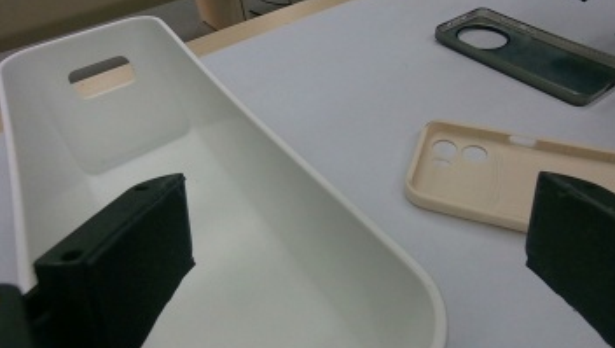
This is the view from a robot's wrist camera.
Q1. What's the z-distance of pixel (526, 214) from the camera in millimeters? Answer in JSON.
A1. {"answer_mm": 223}

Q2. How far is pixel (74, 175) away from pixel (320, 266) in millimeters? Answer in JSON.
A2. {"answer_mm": 191}

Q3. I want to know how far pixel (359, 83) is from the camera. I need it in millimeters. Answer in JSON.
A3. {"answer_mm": 348}

